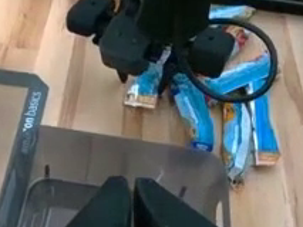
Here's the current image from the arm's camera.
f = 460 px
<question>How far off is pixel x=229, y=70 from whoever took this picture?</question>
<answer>604 mm</answer>
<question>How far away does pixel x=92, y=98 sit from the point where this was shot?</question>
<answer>563 mm</answer>
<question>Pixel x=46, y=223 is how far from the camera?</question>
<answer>449 mm</answer>
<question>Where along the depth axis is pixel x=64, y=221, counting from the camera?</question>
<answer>453 mm</answer>
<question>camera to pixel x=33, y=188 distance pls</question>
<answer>470 mm</answer>
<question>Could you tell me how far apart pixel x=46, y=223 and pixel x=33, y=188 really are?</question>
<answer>42 mm</answer>
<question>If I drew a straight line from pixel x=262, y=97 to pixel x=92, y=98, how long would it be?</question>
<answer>205 mm</answer>
